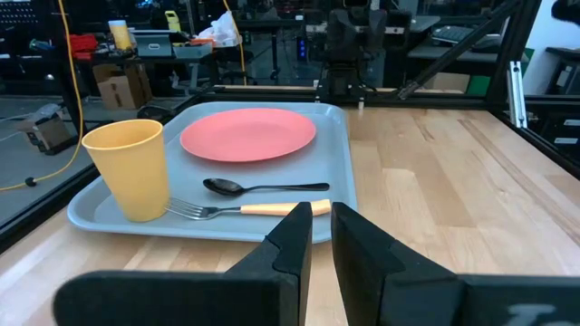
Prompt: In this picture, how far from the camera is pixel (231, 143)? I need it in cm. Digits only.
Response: 54.5

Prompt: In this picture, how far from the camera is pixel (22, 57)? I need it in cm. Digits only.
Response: 203.9

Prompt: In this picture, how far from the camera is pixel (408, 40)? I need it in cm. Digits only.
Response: 51.8

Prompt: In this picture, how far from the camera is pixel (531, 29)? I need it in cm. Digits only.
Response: 61.2

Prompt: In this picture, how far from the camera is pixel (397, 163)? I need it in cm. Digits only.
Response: 48.1

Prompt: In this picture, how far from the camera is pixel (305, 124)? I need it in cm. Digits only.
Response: 59.2

